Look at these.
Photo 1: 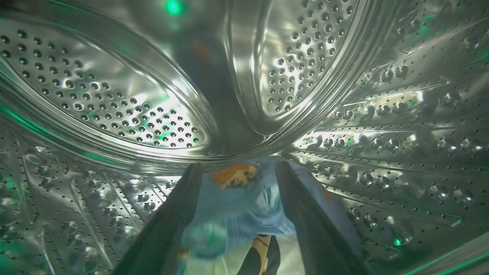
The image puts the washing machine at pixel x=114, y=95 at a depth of 0.220m.
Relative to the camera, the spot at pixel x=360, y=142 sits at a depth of 0.202m.
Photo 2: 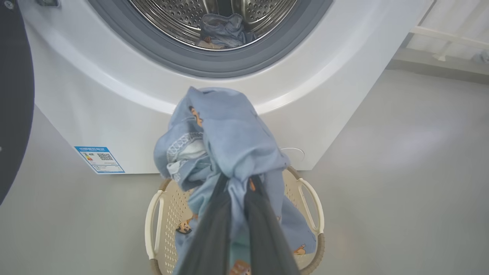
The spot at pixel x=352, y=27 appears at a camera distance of 0.253m.
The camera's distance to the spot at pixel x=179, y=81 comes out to 0.293m.
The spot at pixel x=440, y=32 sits 1.023m from the camera.
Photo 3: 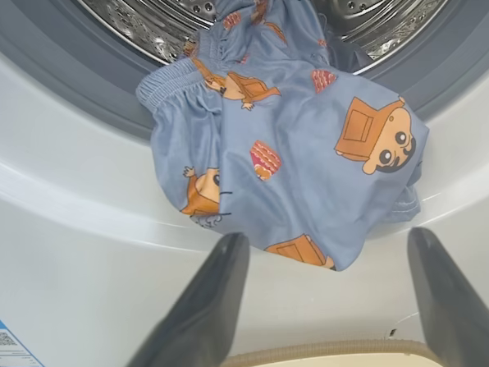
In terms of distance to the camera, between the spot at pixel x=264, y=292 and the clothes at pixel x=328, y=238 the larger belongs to the spot at pixel x=264, y=292.
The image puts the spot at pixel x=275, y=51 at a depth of 0.293m.
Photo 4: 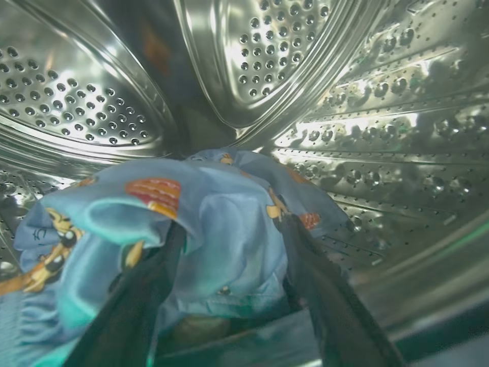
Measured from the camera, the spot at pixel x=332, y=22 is 0.214m away.
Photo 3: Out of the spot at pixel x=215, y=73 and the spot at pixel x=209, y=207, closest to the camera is the spot at pixel x=209, y=207.
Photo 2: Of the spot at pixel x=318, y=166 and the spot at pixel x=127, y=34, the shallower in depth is the spot at pixel x=127, y=34.
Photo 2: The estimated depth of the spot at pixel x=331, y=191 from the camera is 0.503m.
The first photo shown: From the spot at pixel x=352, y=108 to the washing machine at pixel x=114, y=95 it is 0.282m.
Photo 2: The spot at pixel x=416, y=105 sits 0.845m from the camera.
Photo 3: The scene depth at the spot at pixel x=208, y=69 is 0.253m.
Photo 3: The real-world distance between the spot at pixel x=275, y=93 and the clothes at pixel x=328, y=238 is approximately 0.089m.
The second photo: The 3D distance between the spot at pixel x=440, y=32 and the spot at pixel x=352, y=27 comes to 1.342m.
